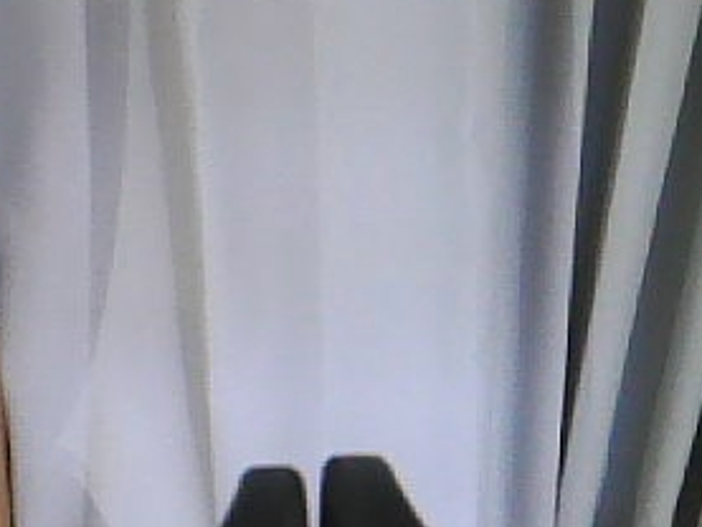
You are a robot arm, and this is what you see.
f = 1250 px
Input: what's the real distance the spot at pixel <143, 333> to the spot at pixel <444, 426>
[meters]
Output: 0.263 m
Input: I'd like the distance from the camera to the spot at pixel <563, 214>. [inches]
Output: 43.1 in
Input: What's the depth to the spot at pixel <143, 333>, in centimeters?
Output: 100.4 cm
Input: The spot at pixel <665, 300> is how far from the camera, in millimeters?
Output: 1195 mm
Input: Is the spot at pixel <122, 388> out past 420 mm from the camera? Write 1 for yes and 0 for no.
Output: 1
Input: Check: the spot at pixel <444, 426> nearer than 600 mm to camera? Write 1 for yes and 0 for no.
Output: 0
